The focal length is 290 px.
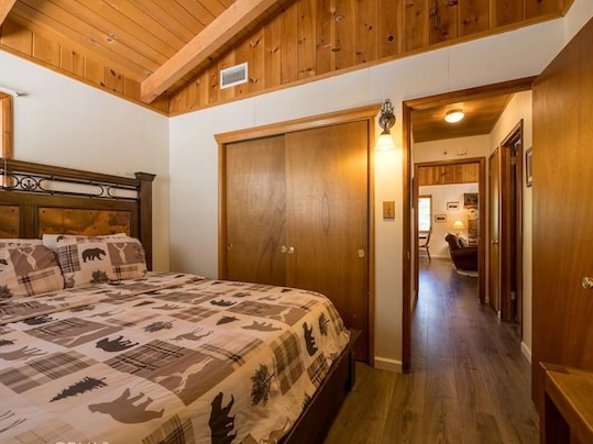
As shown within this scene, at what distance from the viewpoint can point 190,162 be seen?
3.34 meters

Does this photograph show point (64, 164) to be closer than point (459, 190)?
Yes

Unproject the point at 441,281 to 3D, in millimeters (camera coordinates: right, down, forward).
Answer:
(2823, 1168, 5671)

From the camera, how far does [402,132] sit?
2299 millimetres

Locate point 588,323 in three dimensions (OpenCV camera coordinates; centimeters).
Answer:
(132, 46, 133)

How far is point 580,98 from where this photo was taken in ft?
4.60

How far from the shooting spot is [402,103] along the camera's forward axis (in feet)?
7.59

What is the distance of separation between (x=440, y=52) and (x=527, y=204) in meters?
1.57

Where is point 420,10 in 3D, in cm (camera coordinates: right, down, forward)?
(96, -163, 225)

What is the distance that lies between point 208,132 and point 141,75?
34.7 inches

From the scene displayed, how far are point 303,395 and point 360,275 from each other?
1.32 metres

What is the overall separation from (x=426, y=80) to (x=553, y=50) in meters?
0.76

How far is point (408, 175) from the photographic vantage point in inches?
93.6

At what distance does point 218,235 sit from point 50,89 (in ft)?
6.26

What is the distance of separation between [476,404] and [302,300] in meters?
1.31

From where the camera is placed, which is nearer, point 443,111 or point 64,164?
point 64,164

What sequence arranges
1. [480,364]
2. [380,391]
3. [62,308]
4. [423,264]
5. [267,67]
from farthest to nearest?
[423,264] > [267,67] > [480,364] > [380,391] > [62,308]

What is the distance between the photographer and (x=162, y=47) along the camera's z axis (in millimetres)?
2839

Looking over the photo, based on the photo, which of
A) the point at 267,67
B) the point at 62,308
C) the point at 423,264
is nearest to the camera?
the point at 62,308

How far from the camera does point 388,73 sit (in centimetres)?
236

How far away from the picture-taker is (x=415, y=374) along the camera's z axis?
223 centimetres

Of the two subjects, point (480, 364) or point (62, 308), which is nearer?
point (62, 308)

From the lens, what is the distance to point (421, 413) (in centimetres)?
176
